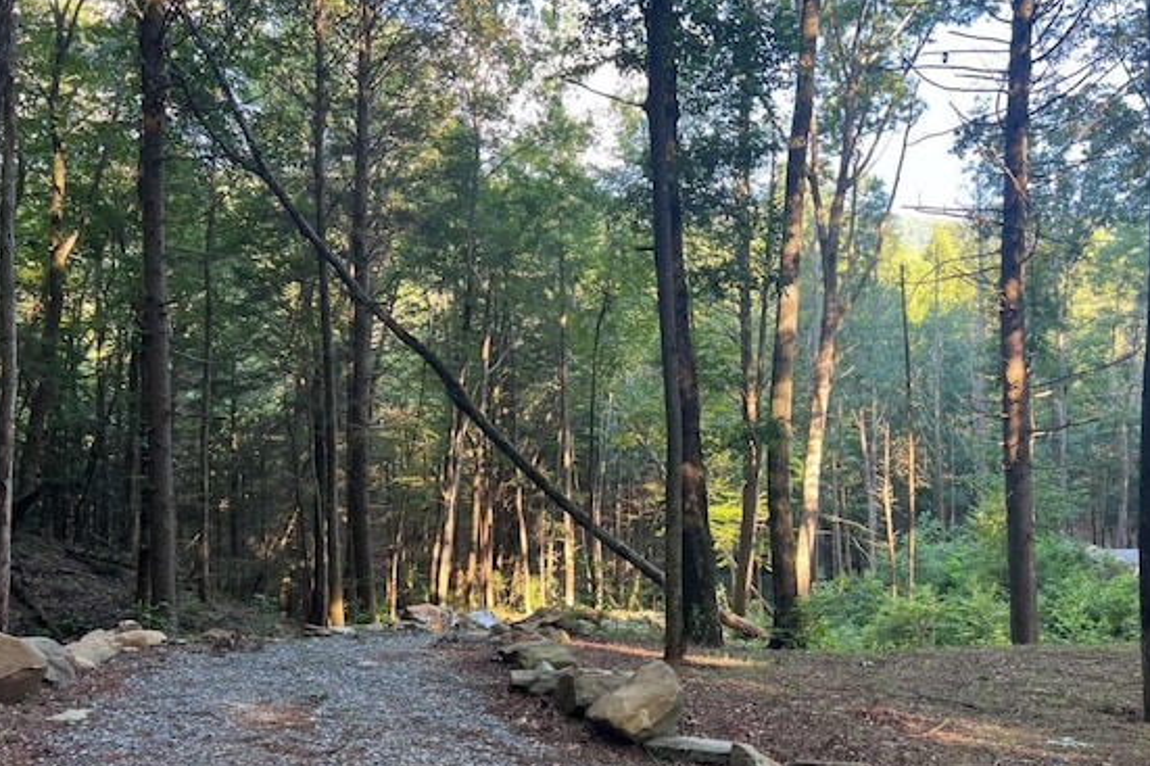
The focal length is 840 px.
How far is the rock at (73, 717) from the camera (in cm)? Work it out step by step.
Edge pixels: (51, 720), (91, 711)
Physical size ~ 27.9 cm
Size in pixels = sqrt((91 - 51)**2 + (720 - 711)**2) = 41 px
Distance = focal length * physical size / size in pixels = 840 * 27.9 / 41 = 571.6 cm
